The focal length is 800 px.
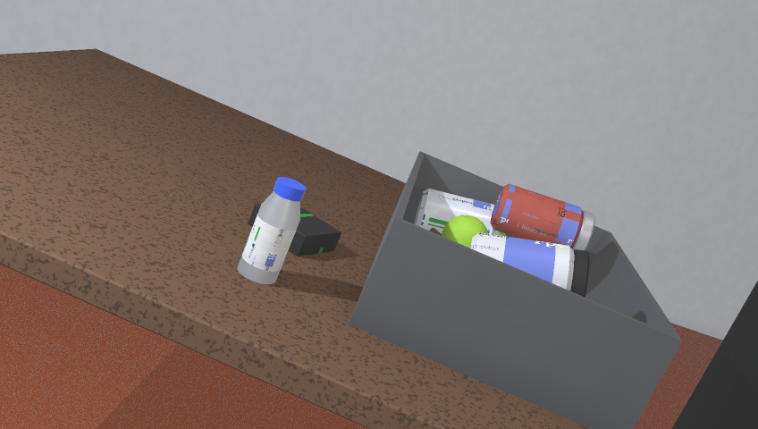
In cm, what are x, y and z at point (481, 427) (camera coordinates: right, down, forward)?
(9.1, 18.9, 70.6)

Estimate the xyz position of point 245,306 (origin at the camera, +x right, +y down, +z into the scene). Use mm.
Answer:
(-125, 86, 745)

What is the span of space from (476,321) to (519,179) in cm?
394.4

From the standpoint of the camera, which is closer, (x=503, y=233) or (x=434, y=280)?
(x=434, y=280)

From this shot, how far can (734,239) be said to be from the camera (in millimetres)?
5007

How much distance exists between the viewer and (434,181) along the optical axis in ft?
3.783

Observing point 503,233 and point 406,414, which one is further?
point 503,233

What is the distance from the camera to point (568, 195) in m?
4.730

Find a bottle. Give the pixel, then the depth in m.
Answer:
(273, 232), 0.789 m

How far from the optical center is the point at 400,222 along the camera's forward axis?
2.517 ft

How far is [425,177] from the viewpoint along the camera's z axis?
1.153m

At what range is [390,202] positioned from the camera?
1.308m

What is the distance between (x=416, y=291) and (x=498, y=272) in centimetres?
8.2

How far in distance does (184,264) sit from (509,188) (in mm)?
441

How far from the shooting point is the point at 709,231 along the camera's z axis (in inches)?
195.34

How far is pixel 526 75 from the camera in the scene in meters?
4.441

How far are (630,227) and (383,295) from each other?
435.7 centimetres

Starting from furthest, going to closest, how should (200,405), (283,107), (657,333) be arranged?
(283,107), (200,405), (657,333)
